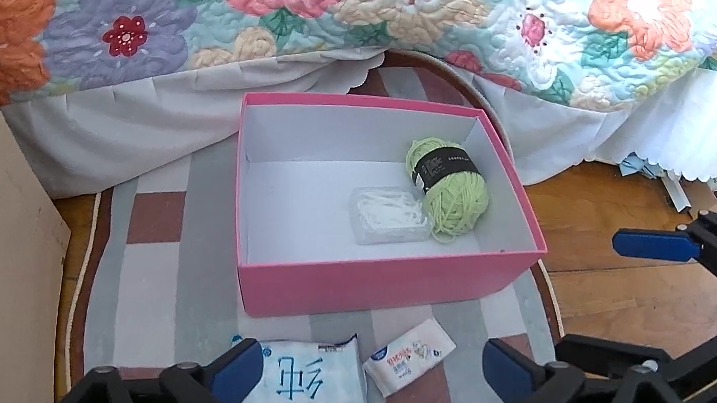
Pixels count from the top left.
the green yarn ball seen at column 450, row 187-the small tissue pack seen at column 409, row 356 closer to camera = small tissue pack
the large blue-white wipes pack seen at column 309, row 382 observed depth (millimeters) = 324
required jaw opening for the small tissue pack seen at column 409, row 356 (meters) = 0.043
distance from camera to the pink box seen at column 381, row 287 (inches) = 13.4
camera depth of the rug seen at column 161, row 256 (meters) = 0.364
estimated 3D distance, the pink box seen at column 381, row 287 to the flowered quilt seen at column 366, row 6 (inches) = 11.3
